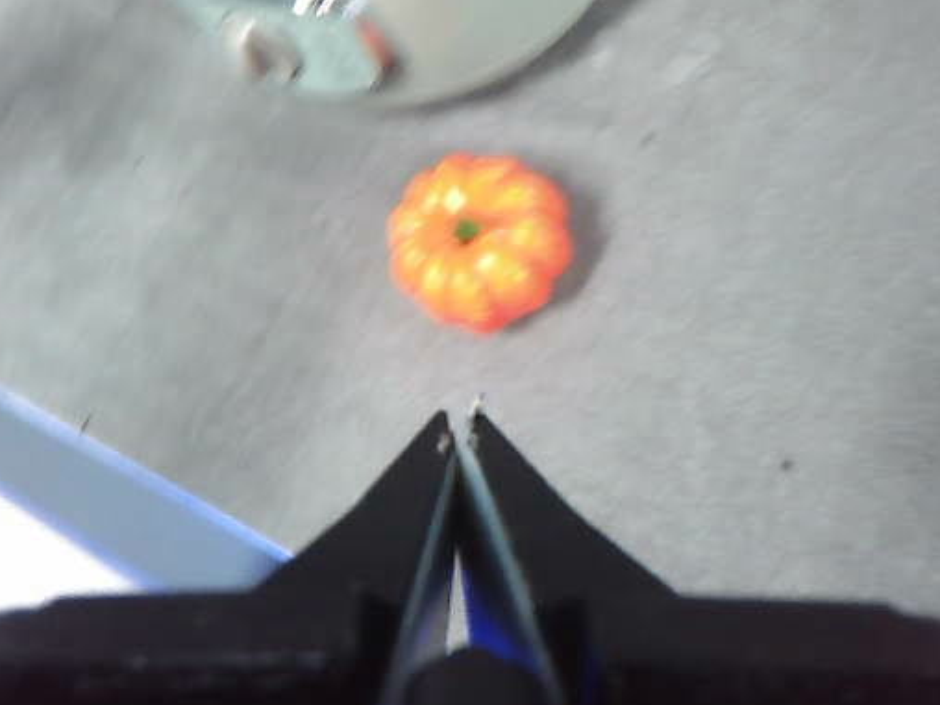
Verify: width of the orange pumpkin seen at (478,241) > 7.4 inches? Write 1 for yes and 0 for no. 0
